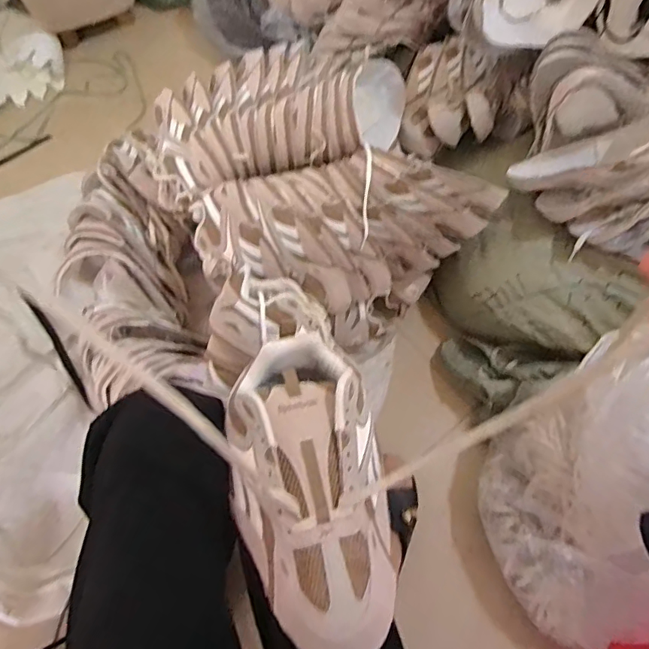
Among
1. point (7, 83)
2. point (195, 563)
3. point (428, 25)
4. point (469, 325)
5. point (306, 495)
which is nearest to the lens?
point (306, 495)

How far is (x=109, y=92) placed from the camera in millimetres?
1167

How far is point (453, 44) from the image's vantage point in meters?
0.920

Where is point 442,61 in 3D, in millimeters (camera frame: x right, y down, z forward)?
(231, -515, 919)

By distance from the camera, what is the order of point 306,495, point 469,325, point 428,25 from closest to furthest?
point 306,495, point 469,325, point 428,25

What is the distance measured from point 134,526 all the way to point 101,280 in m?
0.579

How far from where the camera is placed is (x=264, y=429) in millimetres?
392

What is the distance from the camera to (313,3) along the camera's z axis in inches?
39.51

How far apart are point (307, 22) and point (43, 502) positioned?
1.059 metres

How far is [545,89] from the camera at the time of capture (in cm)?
74.7

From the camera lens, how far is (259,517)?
1.321 feet

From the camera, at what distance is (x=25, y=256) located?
0.927m

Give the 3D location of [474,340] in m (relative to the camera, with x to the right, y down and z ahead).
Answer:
(0.271, 0.027, 0.873)

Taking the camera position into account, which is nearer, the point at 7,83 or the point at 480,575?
the point at 480,575

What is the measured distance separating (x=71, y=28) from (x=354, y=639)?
1.454 m

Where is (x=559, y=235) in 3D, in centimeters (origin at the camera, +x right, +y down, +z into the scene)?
(38.6, -14.7, 79.1)

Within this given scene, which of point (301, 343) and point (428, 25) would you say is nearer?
point (301, 343)

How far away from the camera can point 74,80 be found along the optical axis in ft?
3.788

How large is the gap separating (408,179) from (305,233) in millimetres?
174

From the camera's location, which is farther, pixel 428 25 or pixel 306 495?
pixel 428 25

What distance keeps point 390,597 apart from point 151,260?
622 mm

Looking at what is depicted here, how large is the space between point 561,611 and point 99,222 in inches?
35.77

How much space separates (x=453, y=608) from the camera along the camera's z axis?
2.461ft
